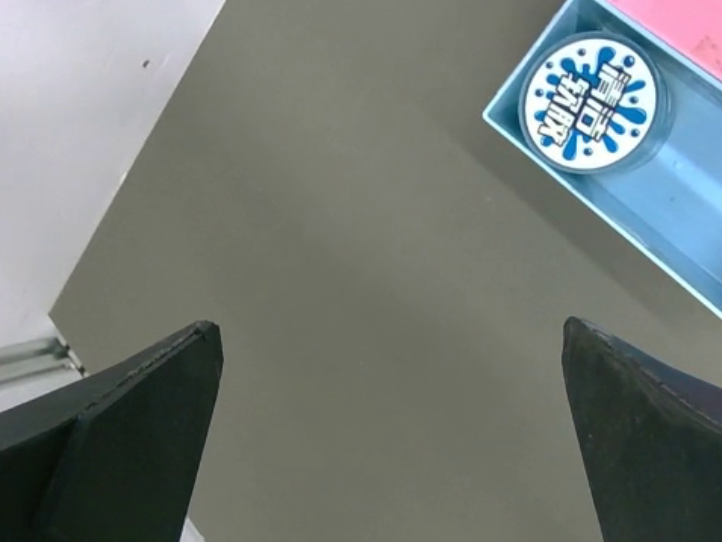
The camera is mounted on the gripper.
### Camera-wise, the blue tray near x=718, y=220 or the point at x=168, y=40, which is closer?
The blue tray near x=718, y=220

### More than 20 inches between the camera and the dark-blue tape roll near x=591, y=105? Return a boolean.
False

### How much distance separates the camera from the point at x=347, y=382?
Around 17.1 inches

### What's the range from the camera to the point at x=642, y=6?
Around 12.2 inches

